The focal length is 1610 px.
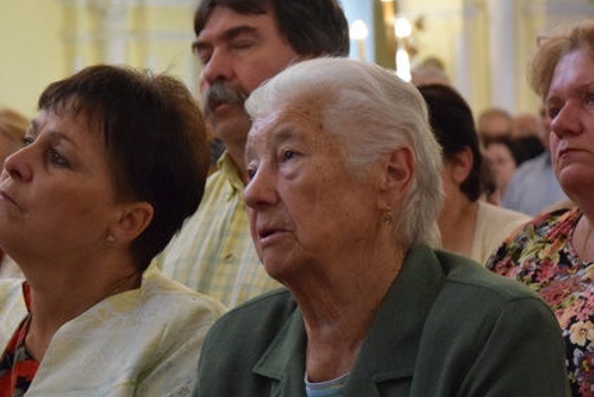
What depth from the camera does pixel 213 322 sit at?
3.10m

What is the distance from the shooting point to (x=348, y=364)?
2.68 meters

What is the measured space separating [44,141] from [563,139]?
1129 millimetres

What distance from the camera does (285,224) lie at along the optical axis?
2.74 meters

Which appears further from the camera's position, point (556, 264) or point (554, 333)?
point (556, 264)

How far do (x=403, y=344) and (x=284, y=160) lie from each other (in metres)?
0.40

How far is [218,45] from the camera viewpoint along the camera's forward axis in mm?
4135

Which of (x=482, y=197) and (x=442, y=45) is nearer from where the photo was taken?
(x=482, y=197)

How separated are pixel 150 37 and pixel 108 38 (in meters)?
0.47

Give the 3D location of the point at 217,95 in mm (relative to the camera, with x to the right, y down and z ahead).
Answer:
(-200, -258, 4051)

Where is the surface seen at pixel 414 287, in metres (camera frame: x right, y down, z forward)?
(0.19, 0.15, 2.67)

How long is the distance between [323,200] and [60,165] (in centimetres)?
72

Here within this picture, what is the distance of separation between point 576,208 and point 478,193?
112 cm

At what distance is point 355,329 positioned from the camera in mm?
2705

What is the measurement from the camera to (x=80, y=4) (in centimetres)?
1759

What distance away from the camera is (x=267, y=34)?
4110 mm

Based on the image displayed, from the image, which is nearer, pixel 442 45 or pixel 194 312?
pixel 194 312

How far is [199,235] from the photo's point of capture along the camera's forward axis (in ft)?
13.1

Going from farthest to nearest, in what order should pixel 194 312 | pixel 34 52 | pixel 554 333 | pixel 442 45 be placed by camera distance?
pixel 34 52 > pixel 442 45 > pixel 194 312 > pixel 554 333

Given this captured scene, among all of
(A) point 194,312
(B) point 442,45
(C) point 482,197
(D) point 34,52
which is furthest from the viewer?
(D) point 34,52

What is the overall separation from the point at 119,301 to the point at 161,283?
120 millimetres

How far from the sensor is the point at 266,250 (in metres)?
2.74

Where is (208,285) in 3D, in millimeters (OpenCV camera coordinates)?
(-214, 212, 3915)
